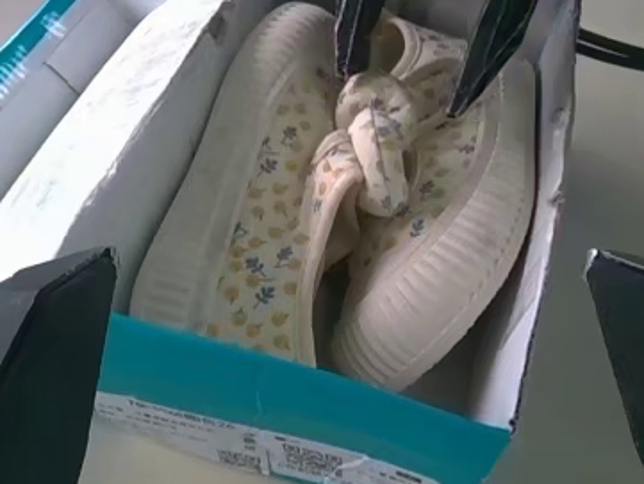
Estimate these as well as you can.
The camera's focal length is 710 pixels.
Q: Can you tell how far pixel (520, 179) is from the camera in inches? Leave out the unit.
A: 9.1
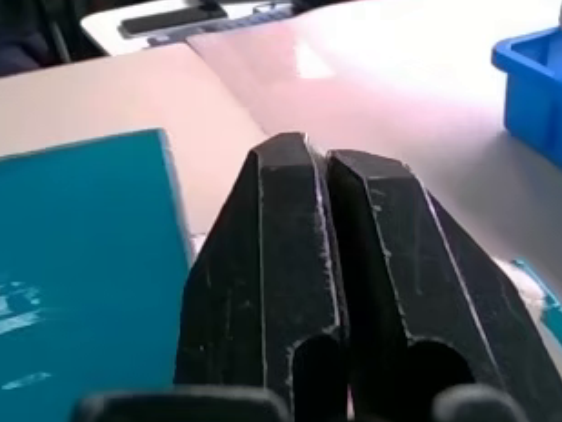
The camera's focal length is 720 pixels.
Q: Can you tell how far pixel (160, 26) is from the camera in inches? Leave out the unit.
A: 36.4
